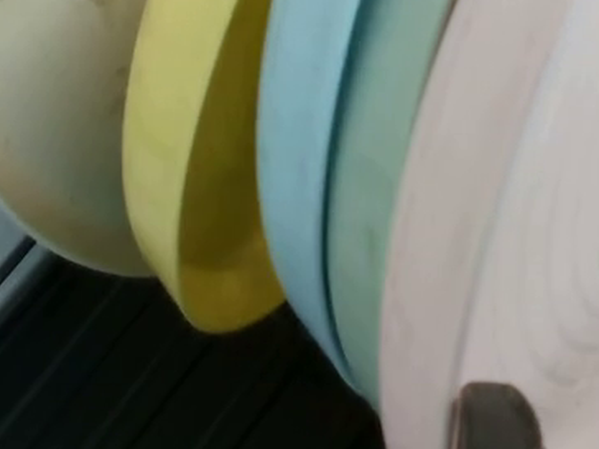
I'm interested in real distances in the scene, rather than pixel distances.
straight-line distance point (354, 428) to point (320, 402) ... 1.5 centimeters
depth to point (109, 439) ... 32.9 centimeters
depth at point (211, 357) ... 33.6 centimeters
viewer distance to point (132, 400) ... 33.5 centimeters
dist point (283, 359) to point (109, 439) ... 6.2 centimeters
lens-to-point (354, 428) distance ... 30.7 centimeters
